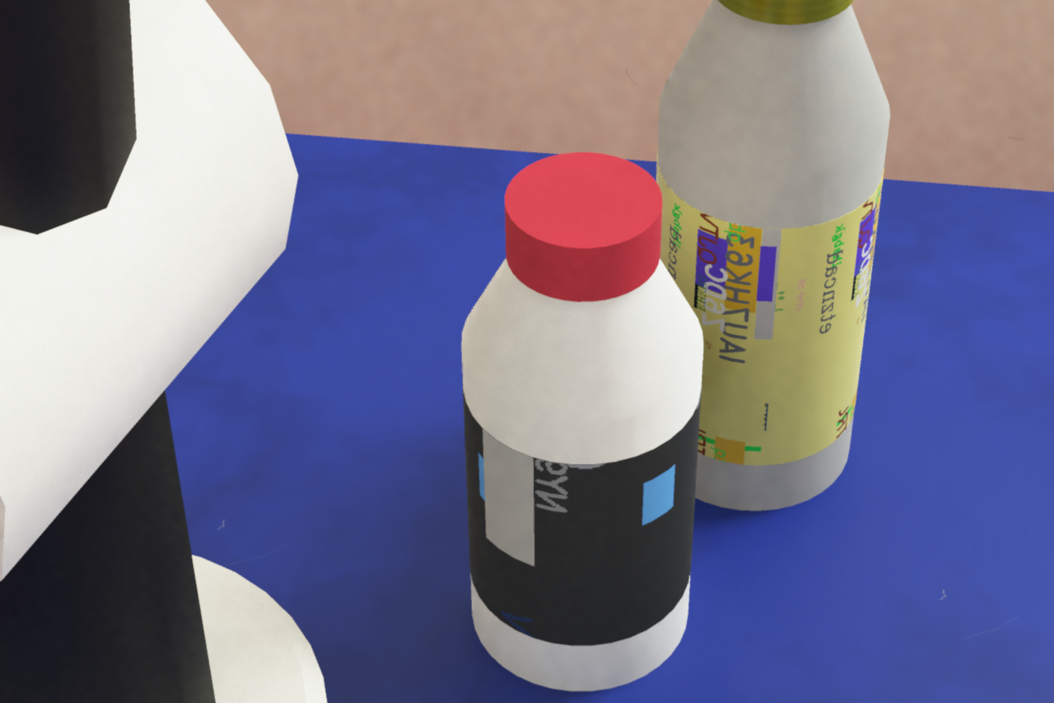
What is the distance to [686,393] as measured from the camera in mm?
429

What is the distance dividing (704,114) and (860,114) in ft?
0.11

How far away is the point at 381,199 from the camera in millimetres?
604

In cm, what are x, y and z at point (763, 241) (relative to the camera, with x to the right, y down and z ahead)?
(5.0, -2.3, 45.9)

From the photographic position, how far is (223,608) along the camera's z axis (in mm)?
444

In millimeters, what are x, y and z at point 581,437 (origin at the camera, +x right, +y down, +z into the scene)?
(11, 17, 421)

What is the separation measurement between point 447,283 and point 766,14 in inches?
6.53

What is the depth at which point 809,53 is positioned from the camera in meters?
0.44

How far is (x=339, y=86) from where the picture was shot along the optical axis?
85.0 cm

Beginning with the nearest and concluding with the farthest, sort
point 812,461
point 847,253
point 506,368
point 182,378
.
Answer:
point 506,368
point 847,253
point 812,461
point 182,378

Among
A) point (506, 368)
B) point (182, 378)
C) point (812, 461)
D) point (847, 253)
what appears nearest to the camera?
point (506, 368)

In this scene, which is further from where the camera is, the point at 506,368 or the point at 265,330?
the point at 265,330

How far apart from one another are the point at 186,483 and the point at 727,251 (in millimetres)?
147

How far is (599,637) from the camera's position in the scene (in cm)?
46.0

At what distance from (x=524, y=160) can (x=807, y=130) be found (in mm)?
182

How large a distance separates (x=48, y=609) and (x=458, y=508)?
0.542 ft

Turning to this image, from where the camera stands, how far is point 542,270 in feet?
1.34

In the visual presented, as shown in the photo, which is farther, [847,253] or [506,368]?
[847,253]

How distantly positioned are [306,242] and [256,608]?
0.17 meters

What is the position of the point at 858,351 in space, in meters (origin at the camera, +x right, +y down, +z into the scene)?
(0.076, 0.000, 0.498)

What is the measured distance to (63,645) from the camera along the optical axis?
1.207 ft

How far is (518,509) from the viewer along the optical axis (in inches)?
17.32

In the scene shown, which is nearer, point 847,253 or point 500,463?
point 500,463
